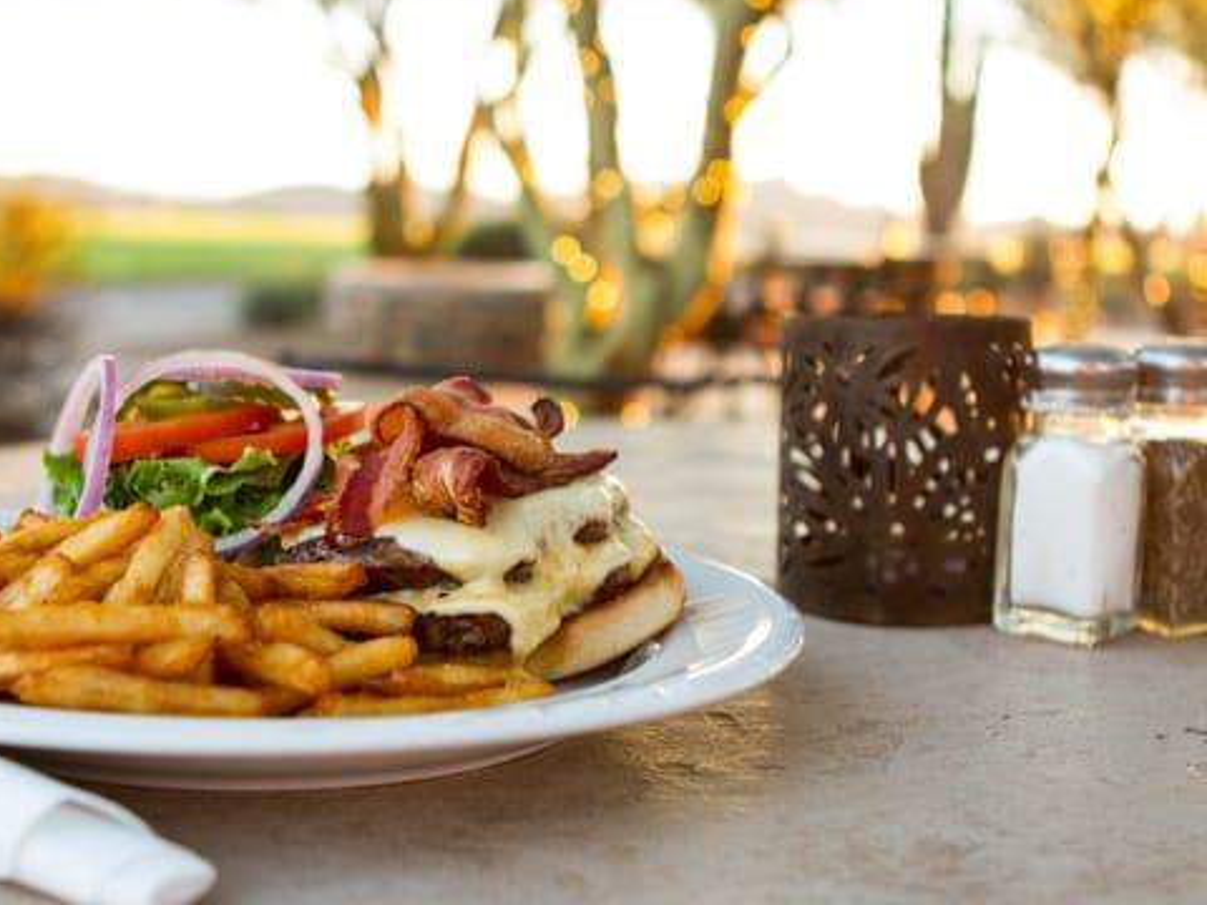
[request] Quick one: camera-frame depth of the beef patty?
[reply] The range from the camera to the beef patty is 72.2 centimetres.
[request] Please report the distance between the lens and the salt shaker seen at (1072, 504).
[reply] From the look of it, the salt shaker seen at (1072, 504) is 83.4 centimetres from the camera.
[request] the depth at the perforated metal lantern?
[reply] The perforated metal lantern sits 86.3 centimetres from the camera.
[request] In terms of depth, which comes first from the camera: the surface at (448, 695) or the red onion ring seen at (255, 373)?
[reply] Between the red onion ring seen at (255, 373) and the surface at (448, 695), the nearer to the camera turns out to be the surface at (448, 695).
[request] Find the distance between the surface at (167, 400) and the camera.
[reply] Looking through the camera, the surface at (167, 400) is about 86.3 centimetres away.
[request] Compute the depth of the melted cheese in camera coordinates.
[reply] The melted cheese has a depth from the camera of 73.4 centimetres.
